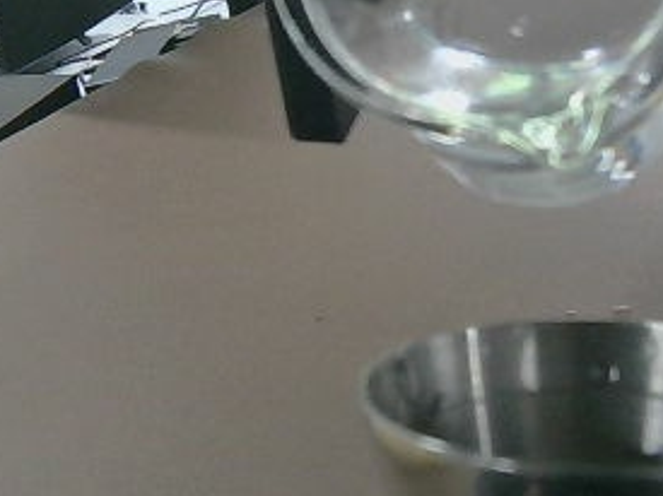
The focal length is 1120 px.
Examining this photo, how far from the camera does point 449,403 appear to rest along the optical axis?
0.123m

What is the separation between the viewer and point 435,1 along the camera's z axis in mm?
157

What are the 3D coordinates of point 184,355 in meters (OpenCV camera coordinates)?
(-0.067, 0.049, 0.538)

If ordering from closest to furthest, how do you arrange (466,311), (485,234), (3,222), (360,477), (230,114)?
(360,477), (466,311), (485,234), (3,222), (230,114)

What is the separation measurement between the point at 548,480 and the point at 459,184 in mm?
574

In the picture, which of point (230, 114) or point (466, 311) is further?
point (230, 114)

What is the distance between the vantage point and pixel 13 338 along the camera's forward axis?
57.6 centimetres

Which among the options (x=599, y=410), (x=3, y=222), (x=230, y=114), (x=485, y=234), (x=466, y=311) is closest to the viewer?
(x=599, y=410)

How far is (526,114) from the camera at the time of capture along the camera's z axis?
15.2 centimetres

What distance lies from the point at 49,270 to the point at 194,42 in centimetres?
39.8

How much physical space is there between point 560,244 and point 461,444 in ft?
1.523

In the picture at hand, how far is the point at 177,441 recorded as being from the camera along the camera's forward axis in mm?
481

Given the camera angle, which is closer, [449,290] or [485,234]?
[449,290]

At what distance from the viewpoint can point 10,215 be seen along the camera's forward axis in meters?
0.710

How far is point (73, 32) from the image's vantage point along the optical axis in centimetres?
93.3

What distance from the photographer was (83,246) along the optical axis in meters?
0.658

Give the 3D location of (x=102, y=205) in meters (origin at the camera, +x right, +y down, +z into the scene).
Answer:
(-0.136, -0.026, 0.702)

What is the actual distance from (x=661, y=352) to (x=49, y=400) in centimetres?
43.8

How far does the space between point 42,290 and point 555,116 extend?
1.646 feet

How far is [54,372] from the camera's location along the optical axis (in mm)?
543

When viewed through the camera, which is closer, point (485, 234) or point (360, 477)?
point (360, 477)

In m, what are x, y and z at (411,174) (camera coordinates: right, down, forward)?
(0.048, -0.045, 0.681)

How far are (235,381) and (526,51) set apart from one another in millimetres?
376
